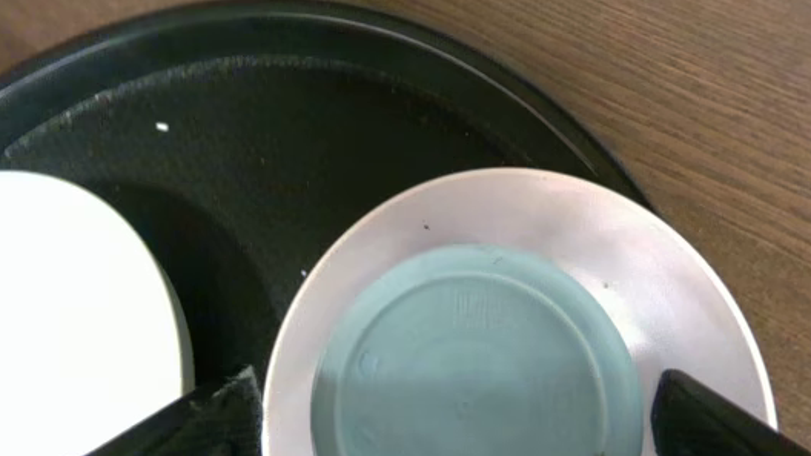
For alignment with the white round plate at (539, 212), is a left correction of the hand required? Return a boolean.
false
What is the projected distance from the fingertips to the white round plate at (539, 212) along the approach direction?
approx. 0.053 meters
